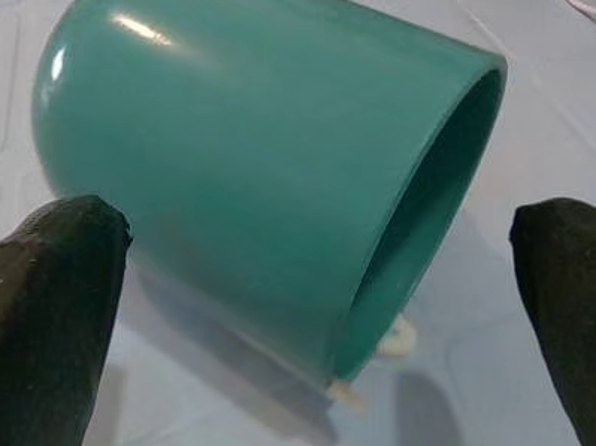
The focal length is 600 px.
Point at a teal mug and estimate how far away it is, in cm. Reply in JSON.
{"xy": [286, 136], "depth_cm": 10.4}
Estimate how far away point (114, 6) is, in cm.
12.8
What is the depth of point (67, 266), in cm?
7.5
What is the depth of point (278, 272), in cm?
10.4
